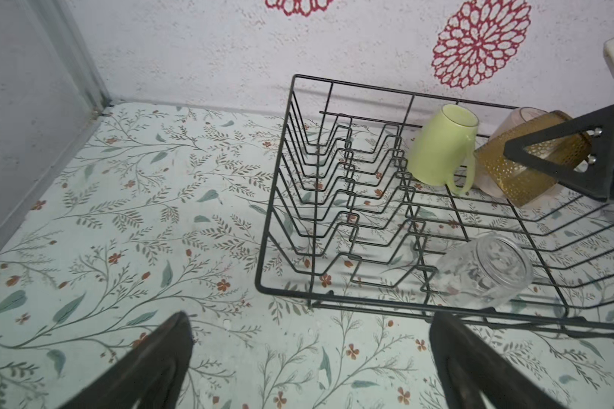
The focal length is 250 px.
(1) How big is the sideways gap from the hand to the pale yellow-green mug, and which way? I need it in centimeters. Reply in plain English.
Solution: Looks like 19.7 centimeters to the right.
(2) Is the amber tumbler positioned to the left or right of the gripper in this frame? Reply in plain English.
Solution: Right, as far as I can tell.
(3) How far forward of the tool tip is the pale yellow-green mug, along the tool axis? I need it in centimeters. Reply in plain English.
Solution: I'd say 30.0 centimeters.
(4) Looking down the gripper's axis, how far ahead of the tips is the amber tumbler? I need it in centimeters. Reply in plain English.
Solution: About 16.5 centimeters, forward only.
